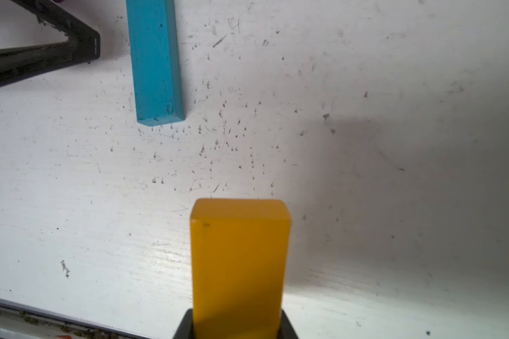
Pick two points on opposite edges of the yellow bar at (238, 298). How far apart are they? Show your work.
True span ≈ 2.8 cm
Edges: (193, 298), (281, 298)
Span in pixels = 281 - 193 = 88 px
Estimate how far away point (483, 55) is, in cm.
13.1
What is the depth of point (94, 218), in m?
0.188
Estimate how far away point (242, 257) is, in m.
0.071
